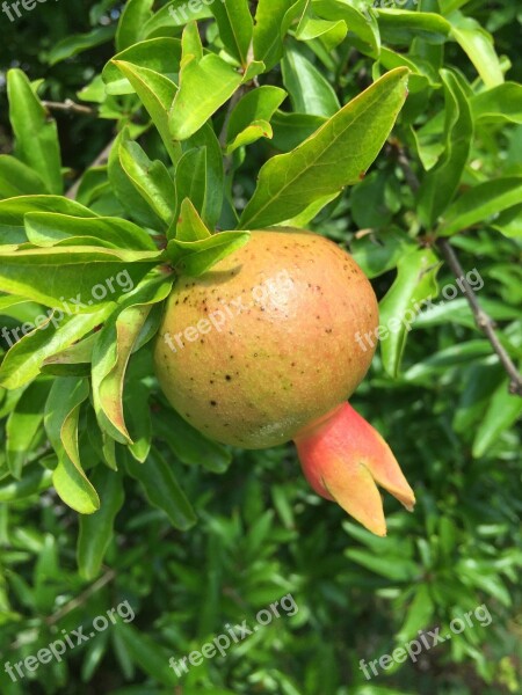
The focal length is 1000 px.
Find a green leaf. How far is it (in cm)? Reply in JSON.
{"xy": [327, 155], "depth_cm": 26.8}
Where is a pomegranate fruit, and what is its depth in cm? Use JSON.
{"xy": [282, 363], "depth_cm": 26.7}
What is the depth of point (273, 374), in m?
0.27
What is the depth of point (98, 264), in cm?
27.0
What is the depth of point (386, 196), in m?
0.39
